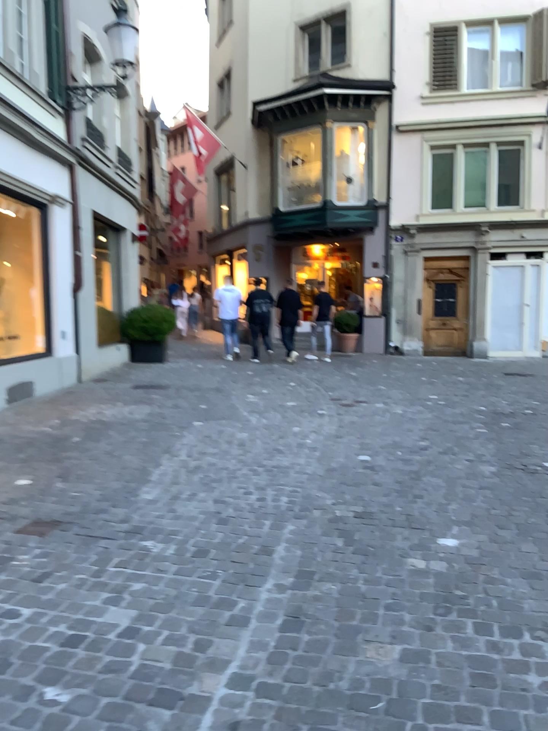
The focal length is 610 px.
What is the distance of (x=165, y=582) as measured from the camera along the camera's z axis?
8.70 feet

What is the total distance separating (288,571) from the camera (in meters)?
2.77

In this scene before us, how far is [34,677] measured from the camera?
1996mm

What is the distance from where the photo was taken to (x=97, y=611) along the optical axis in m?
2.41

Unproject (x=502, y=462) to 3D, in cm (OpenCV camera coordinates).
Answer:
(168, 77, 445)

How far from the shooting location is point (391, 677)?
200 cm

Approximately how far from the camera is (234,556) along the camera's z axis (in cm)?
292

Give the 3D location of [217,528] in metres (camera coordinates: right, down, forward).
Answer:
(-0.30, 0.92, 3.27)

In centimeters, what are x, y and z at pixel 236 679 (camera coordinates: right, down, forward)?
(-12, 106, 201)

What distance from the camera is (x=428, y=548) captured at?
2.97 m

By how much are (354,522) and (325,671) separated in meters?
1.33

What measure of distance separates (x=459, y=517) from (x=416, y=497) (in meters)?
0.39

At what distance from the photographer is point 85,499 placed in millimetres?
3656

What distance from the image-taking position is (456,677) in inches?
78.2

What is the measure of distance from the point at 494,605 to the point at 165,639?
1283 millimetres
